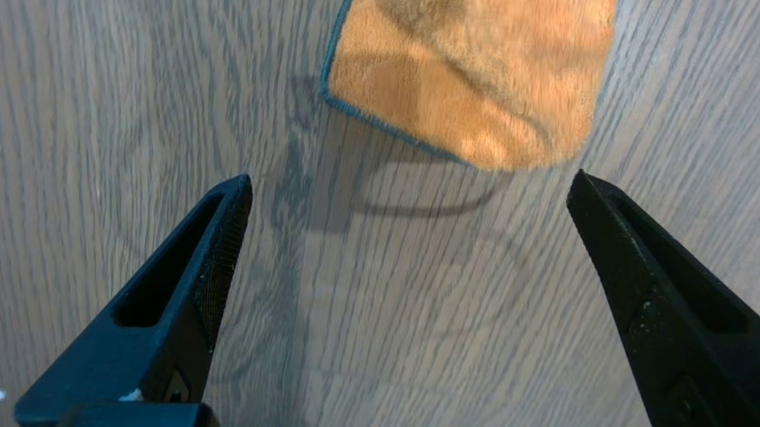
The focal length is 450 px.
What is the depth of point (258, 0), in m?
0.217
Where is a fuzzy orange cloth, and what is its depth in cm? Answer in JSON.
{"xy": [470, 49], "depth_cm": 18.9}
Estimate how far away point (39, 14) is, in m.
0.224
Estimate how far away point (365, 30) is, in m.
0.217
